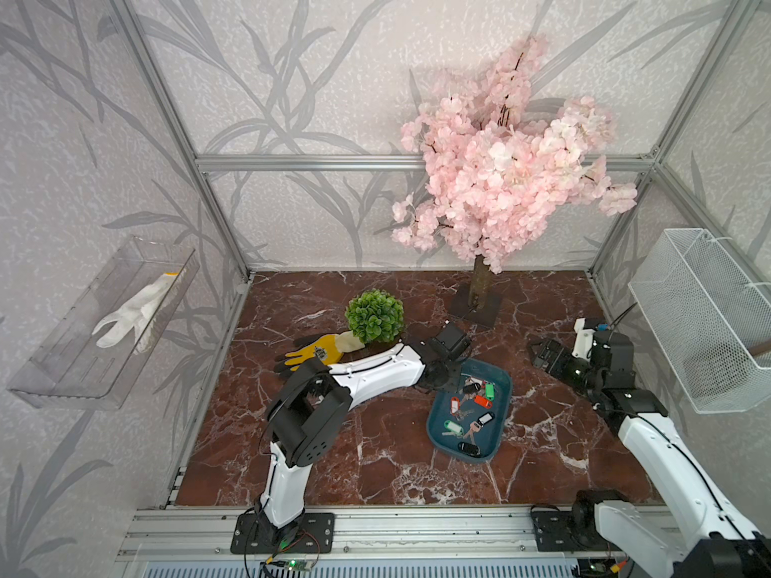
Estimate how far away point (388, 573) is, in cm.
71.0
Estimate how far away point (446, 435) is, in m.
0.877
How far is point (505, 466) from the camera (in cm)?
84.0
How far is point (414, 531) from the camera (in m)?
0.763
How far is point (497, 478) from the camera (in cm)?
82.1
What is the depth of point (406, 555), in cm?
73.4
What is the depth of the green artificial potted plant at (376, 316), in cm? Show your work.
Physical size ≈ 15.0 cm
Endpoints: (350, 329), (401, 303)
Size in the image = √((401 − 350)² + (329 − 303)²) = 57 px
Focal length ≈ 370 px
Distance from the camera = focal length × physical size ÷ size in the image = 370 × 15.0 ÷ 57 = 97.4 cm
